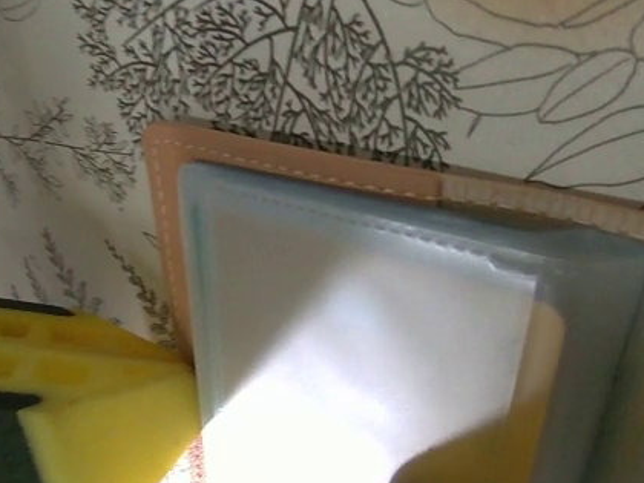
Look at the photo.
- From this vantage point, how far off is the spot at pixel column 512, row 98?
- 75 mm or so.
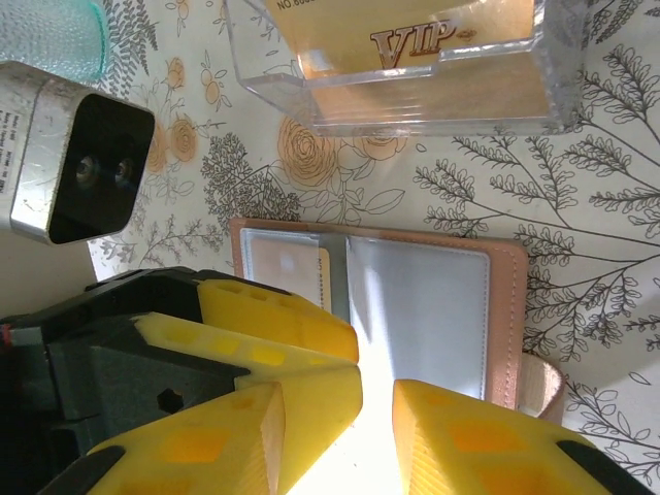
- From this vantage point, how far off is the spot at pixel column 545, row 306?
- 139 mm or so.
